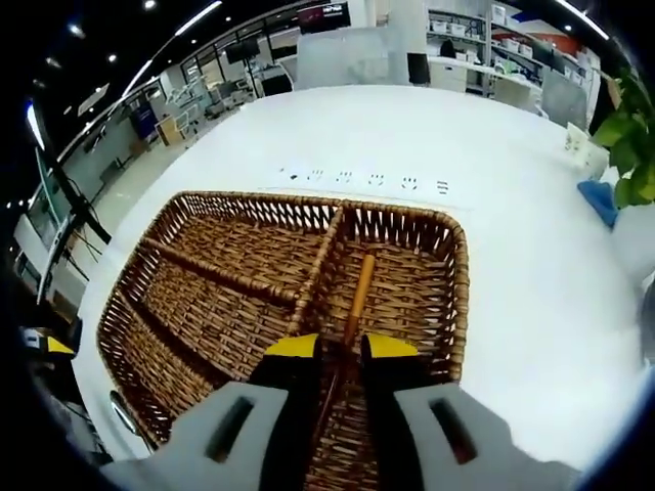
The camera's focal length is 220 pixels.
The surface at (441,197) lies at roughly 0.231 m from the camera.
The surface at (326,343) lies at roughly 0.148 m from the camera.
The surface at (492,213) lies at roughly 0.214 m from the camera.
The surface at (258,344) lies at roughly 0.154 m from the camera.
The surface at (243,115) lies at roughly 0.616 m from the camera.
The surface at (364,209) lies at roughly 0.171 m from the camera.
